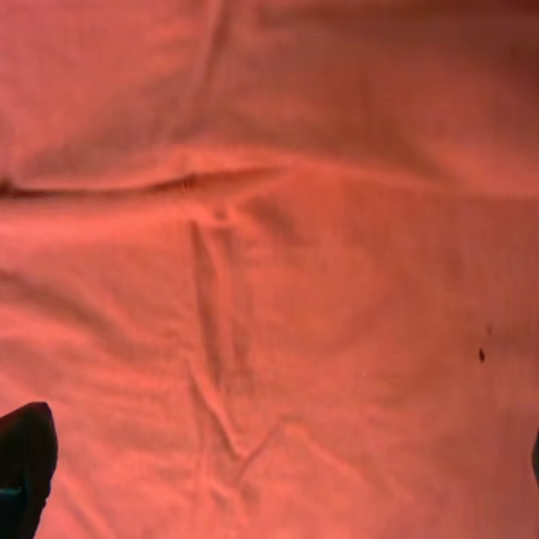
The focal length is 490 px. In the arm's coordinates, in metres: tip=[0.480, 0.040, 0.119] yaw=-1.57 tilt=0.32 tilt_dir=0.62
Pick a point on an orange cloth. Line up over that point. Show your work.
Orange cloth: at (211, 217)
Spot straight below the gripper: (349, 298)
Gap right in the image: about -0.065 m
Gap up in the image: about 0.035 m
Image right, in the arm's axes = (cos(yaw), sin(yaw)) = (cos(-1.57), sin(-1.57)) = (0.001, -1.000)
Image up, in the arm's axes = (-sin(yaw), cos(yaw)) = (1.000, 0.001)
Move = gap right * image right + gap up * image up = -0.065 * (0.001, -1.000) + 0.035 * (1.000, 0.001) = (0.035, 0.065) m
Goal = tip + move = (0.480, 0.040) + (0.035, 0.065) = (0.515, 0.105) m
Length of the move = sqrt(0.035^2 + 0.065^2) = 0.074 m
Lined up before moving (within 0.02 m)? 0.074 >= 0.02, so no
